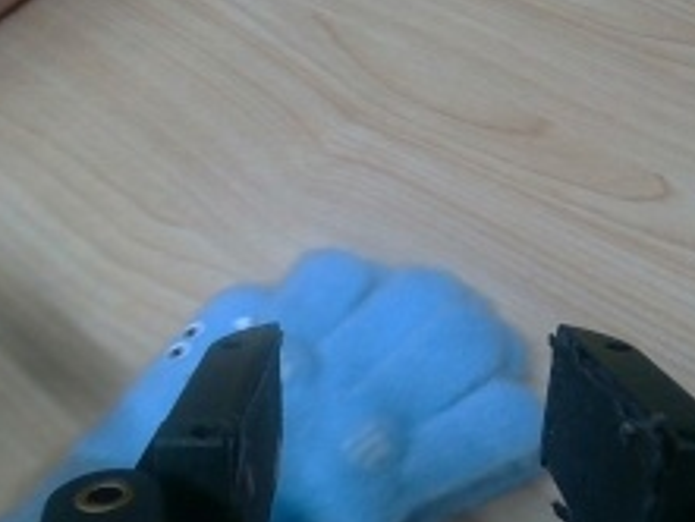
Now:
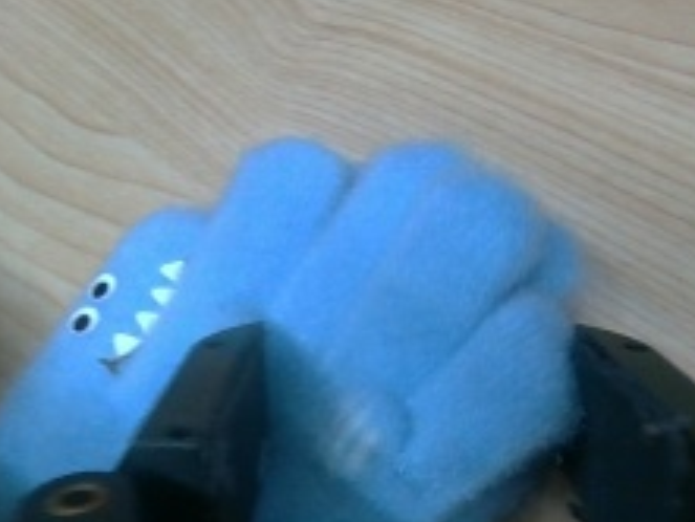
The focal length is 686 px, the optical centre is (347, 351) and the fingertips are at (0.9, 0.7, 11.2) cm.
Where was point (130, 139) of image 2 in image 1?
[193, 231]
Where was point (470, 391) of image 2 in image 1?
[454, 432]
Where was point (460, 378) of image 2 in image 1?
[448, 424]
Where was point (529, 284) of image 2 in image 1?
[500, 371]
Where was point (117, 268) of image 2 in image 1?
[206, 318]
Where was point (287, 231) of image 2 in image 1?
[328, 306]
